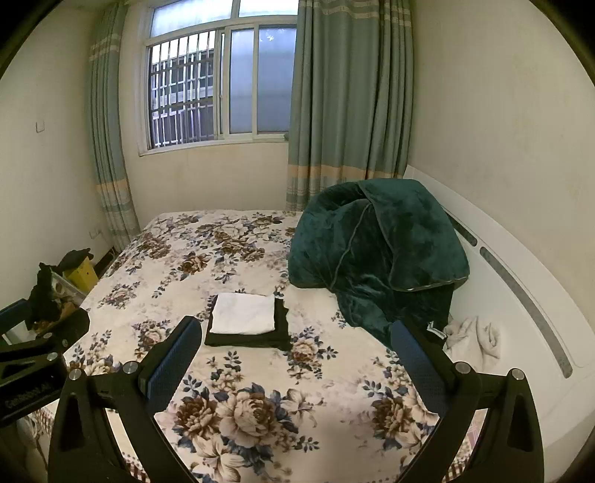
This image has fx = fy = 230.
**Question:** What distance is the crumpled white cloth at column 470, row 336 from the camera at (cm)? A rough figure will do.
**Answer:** 56 cm

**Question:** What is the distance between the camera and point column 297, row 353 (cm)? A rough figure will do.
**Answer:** 72 cm

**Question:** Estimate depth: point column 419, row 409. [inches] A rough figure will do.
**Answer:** 19 in

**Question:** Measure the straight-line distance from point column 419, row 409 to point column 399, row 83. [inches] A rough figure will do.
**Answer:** 71 in

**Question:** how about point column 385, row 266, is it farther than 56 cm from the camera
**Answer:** yes

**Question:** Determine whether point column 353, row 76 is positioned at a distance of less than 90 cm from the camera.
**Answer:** no

